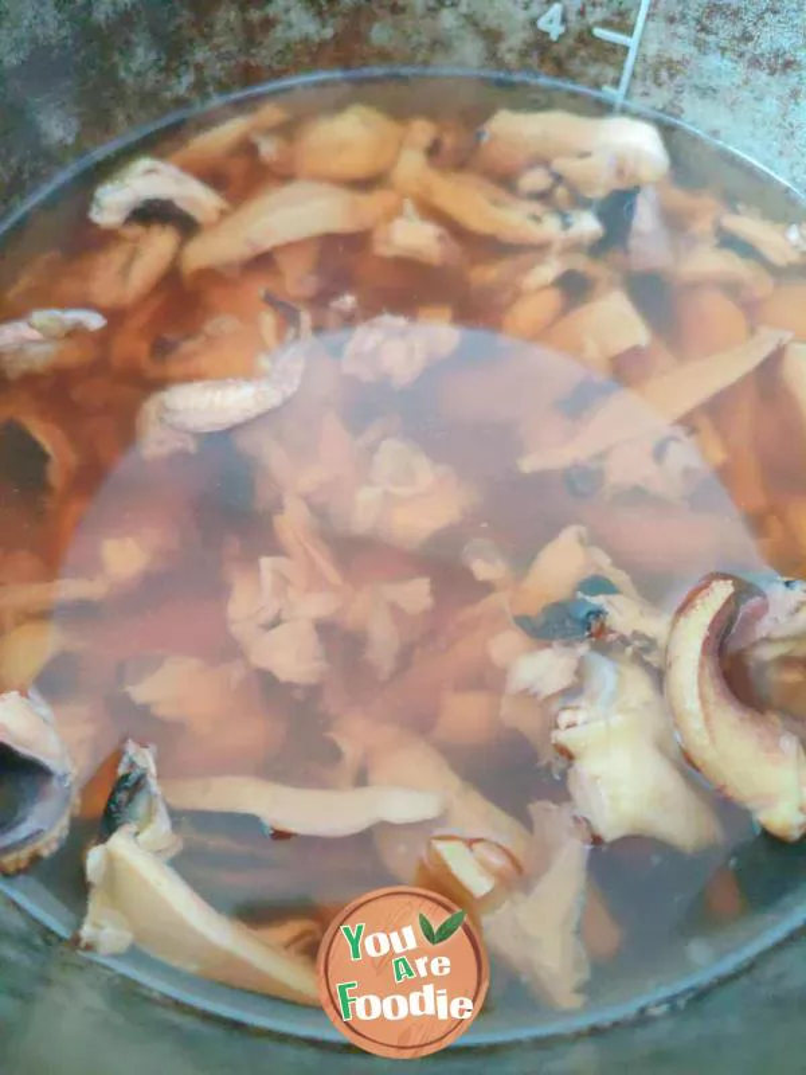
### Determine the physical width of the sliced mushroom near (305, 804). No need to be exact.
~0.01m

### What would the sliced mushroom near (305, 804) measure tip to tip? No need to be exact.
~0.06m

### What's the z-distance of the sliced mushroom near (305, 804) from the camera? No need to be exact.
~0.34m

